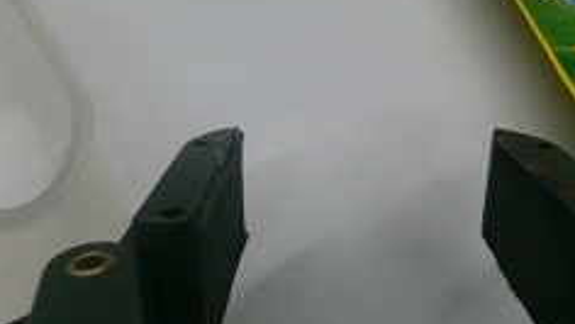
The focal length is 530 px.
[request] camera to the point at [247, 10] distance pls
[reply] 169mm.
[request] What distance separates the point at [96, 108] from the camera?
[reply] 152mm.
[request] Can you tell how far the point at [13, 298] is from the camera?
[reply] 126mm.
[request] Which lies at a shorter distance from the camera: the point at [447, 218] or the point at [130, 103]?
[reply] The point at [447, 218].
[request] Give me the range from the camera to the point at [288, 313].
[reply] 113mm.
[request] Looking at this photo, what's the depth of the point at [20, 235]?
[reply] 134mm.
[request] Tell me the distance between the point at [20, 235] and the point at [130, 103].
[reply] 44mm.
